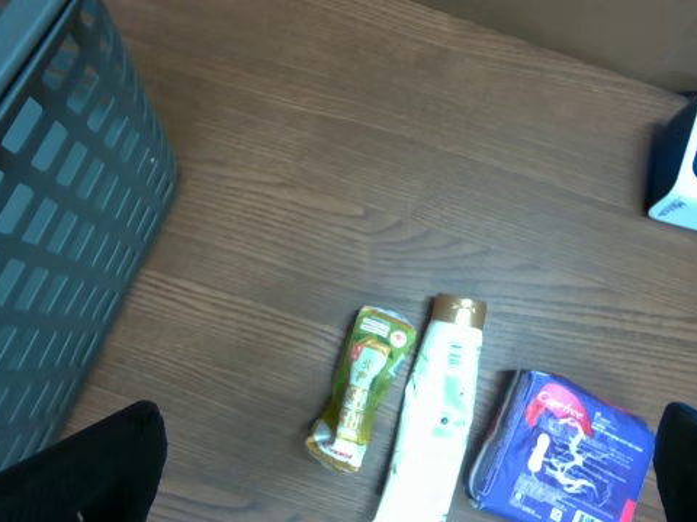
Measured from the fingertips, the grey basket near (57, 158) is 258 mm away.
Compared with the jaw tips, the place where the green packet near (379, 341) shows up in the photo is higher.
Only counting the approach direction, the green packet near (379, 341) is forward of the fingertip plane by 257 mm.
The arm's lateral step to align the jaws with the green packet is 19 mm left.
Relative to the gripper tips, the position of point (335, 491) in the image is lower.
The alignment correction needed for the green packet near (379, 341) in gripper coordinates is 19 mm left and 163 mm down.
